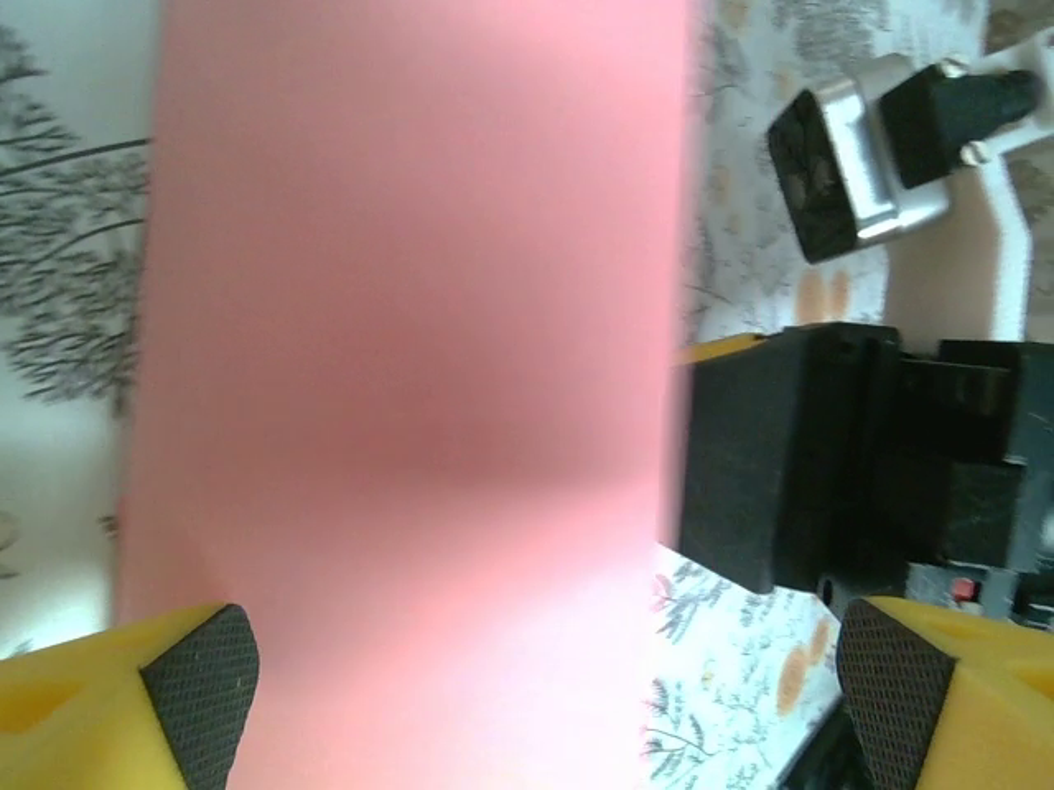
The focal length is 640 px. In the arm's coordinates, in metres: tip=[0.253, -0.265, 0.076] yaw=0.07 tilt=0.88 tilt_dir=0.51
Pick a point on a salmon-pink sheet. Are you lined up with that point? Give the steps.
Salmon-pink sheet: pixel (401, 451)
Spot straight below the gripper: (338, 543)
Offset right in the picture ≈ 0.014 m
Offset up in the picture ≈ 0.017 m
Picture right, in the arm's axes = (cos(yaw), sin(yaw)) = (cos(0.07), sin(0.07)) = (0.998, 0.070)
Picture up, in the arm's axes = (-sin(yaw), cos(yaw)) = (-0.070, 0.998)
Move = offset right · picture right + offset up · picture up = 0.014 · (0.998, 0.070) + 0.017 · (-0.070, 0.998) = (0.013, 0.018) m
Target = tip + move = (0.253, -0.265) + (0.013, 0.018) = (0.266, -0.247) m
Length of the move = √(0.013² + 0.018²) = 0.022 m
Lined up (within 0.02 m)? 0.022 ≥ 0.02, so no
